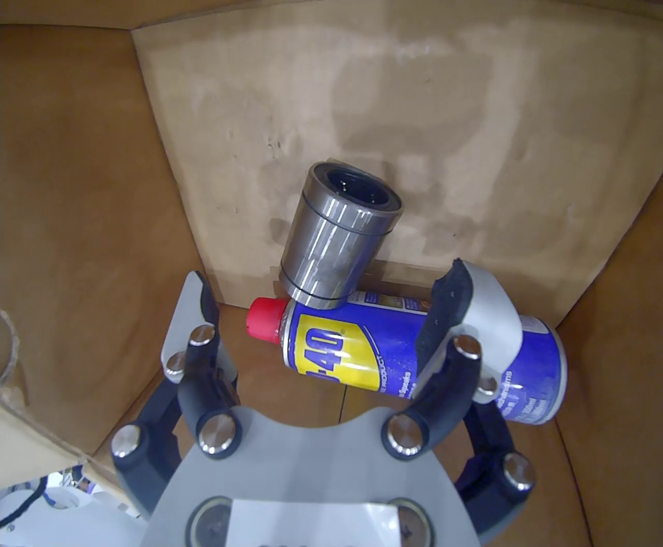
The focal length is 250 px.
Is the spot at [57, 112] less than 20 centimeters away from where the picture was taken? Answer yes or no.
Yes

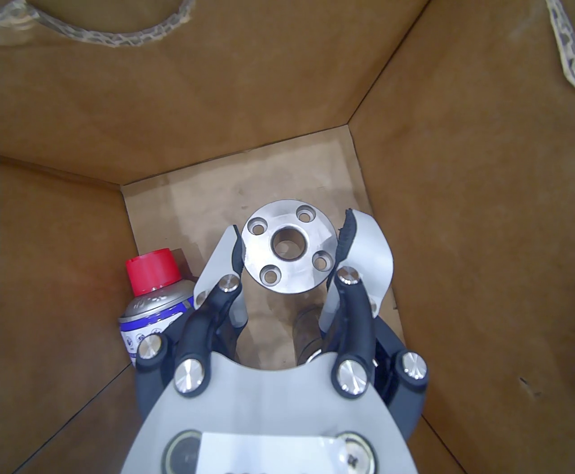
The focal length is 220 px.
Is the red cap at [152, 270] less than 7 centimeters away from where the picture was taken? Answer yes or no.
No

